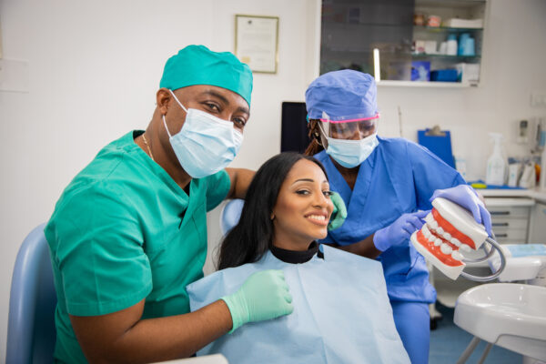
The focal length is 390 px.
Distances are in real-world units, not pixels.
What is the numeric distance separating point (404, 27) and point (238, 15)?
131cm

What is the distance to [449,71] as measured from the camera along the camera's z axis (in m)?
3.15

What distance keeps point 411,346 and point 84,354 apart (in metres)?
1.02

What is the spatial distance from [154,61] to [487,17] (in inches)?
102

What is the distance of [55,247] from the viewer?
0.91m

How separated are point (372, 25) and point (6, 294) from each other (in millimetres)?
3240

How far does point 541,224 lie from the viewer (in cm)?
286

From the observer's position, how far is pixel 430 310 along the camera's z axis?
2783 millimetres

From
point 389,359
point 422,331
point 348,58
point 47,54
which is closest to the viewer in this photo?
point 389,359

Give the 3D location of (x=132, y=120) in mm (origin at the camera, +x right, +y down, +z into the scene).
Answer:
(-986, -431, 2723)

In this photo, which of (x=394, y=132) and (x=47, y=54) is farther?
(x=394, y=132)

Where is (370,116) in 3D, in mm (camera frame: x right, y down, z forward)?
(376, -254, 1493)

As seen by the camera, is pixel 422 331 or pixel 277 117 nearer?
pixel 422 331

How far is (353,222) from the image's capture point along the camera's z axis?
150 centimetres

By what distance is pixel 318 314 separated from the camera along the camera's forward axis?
45.2 inches

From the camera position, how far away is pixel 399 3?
3.03 metres

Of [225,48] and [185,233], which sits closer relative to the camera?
[185,233]

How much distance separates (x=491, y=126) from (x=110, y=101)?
3164 mm

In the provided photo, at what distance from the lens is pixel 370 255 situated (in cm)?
143

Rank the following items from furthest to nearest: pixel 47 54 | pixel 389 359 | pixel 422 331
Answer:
pixel 47 54, pixel 422 331, pixel 389 359

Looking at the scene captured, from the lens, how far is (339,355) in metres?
1.08

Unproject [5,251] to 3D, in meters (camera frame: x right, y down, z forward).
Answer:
(-1.77, 0.46, 2.57)

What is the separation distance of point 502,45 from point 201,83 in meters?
3.30
